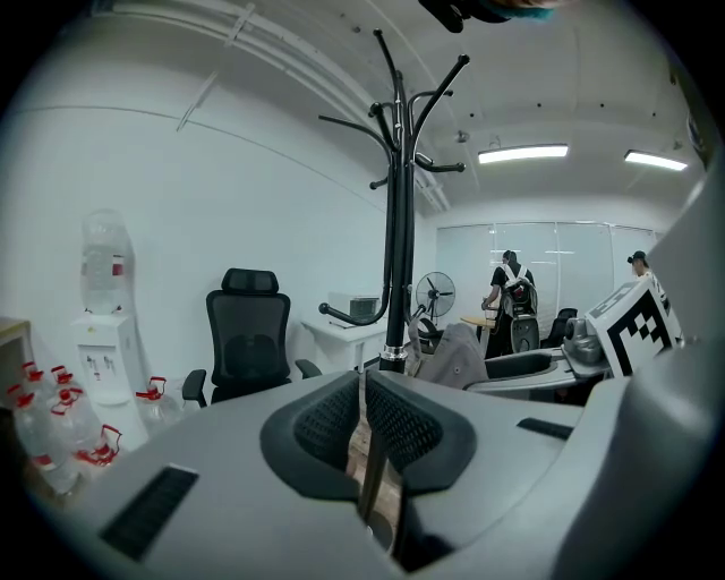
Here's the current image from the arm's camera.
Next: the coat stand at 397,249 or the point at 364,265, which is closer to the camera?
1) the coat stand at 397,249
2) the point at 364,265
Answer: 1)
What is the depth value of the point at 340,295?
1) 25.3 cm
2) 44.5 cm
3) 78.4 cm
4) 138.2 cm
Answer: 4)
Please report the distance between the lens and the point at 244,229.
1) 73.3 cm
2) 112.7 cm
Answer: 2)
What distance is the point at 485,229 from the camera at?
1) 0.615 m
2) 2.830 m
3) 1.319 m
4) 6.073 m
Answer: 2)
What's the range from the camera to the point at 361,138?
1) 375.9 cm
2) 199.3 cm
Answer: 2)
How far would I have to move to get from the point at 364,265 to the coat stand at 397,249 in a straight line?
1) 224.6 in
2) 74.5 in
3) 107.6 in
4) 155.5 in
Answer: 2)
